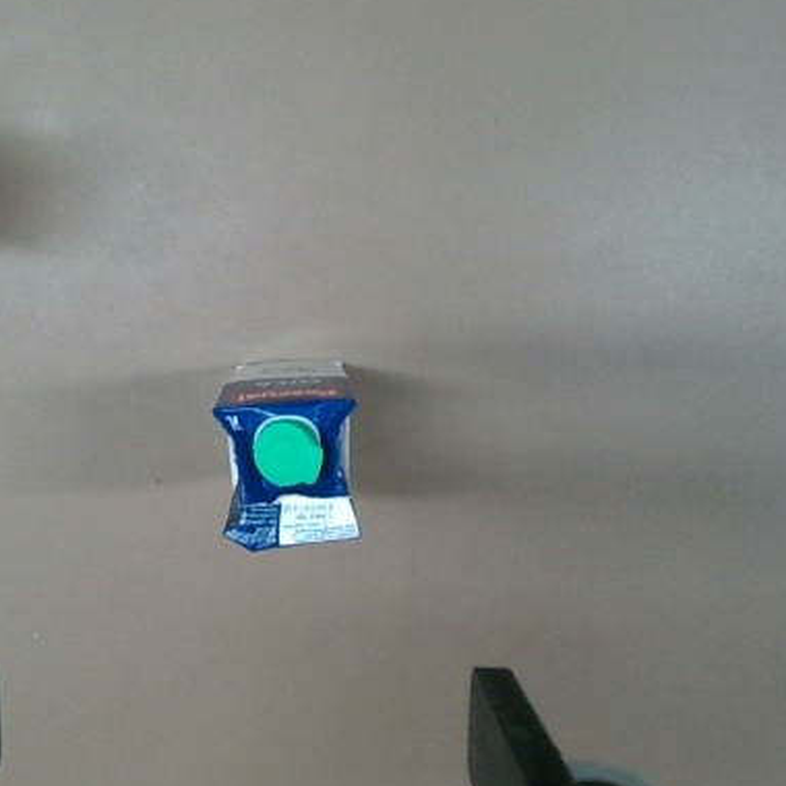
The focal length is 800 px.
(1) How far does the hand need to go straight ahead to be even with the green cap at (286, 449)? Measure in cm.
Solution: Approximately 22.3 cm.
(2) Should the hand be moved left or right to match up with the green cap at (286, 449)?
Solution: Right.
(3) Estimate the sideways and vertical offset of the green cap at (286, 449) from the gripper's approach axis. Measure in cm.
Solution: Right 1.0 cm, up 2.3 cm.
